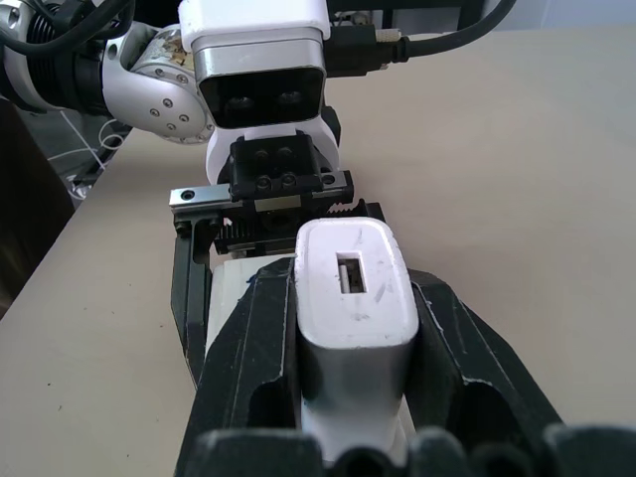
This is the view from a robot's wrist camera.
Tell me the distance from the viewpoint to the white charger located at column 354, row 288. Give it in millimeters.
About 80 millimeters

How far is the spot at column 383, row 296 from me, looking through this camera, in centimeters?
About 7.5 centimeters

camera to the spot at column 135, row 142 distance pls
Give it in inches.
About 13.3 inches

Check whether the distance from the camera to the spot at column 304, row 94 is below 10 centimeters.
No

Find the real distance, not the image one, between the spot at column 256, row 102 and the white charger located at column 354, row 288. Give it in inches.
About 3.5 inches

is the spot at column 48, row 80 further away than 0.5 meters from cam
No

